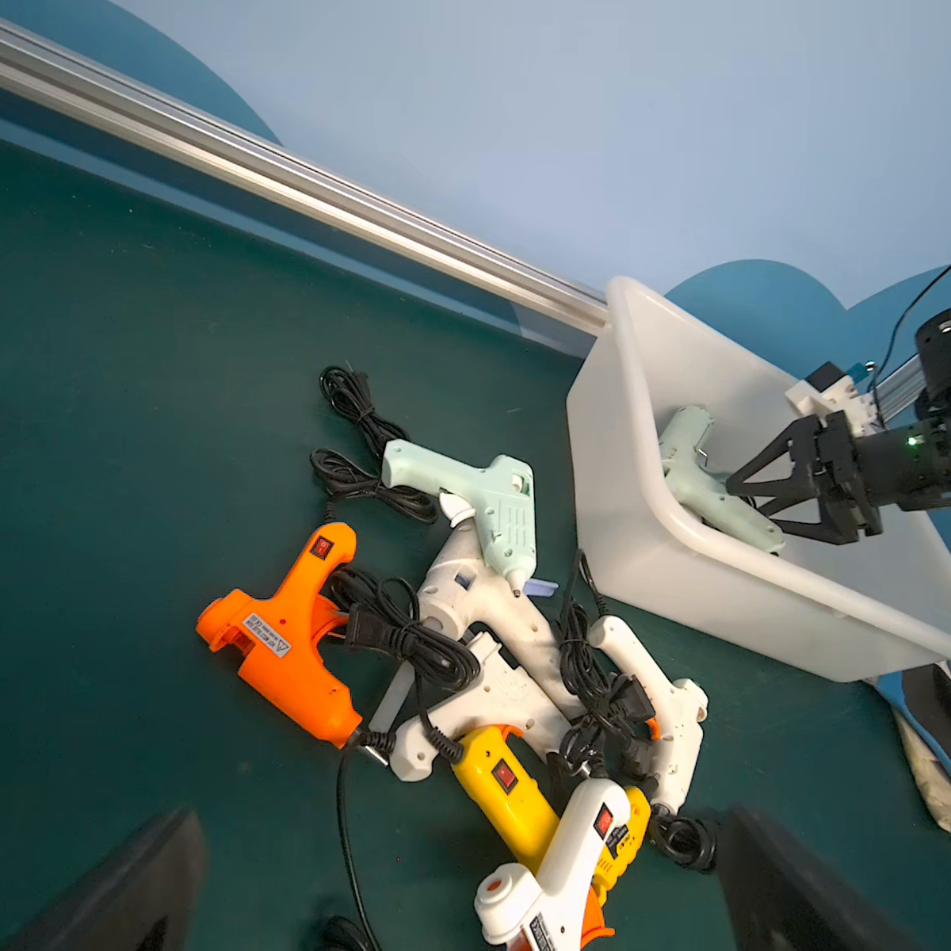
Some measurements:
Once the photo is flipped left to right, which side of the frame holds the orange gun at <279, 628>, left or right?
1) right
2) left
1

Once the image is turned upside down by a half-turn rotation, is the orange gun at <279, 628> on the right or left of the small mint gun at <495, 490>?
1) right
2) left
1

